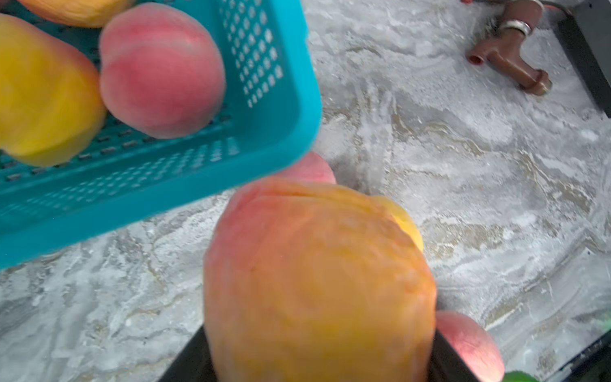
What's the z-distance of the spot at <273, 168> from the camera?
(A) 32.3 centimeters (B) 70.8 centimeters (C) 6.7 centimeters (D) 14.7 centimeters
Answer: (D) 14.7 centimeters
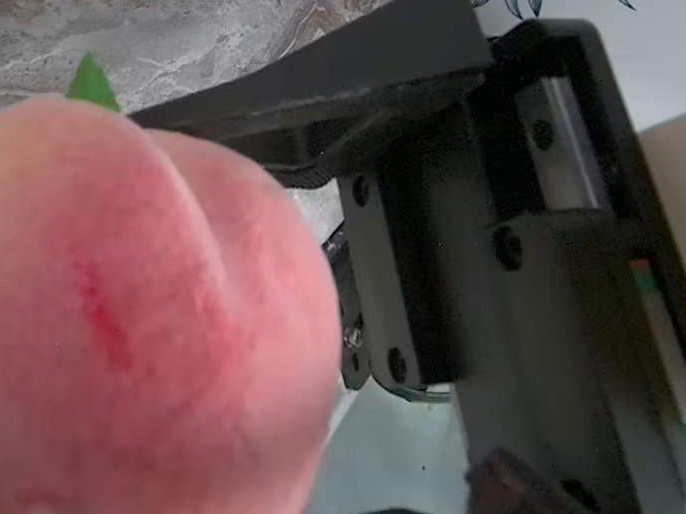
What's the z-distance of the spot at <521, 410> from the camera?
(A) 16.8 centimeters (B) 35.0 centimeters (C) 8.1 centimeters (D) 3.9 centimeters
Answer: (A) 16.8 centimeters
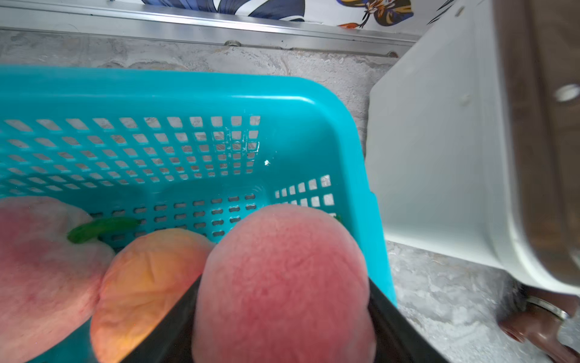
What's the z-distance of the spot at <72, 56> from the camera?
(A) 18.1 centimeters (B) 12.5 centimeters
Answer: (A) 18.1 centimeters
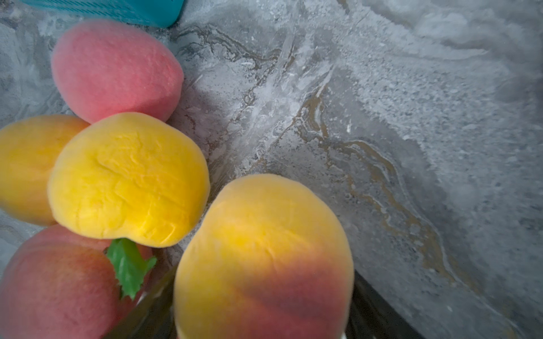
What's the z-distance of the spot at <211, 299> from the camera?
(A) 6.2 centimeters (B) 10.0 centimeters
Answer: (A) 6.2 centimeters
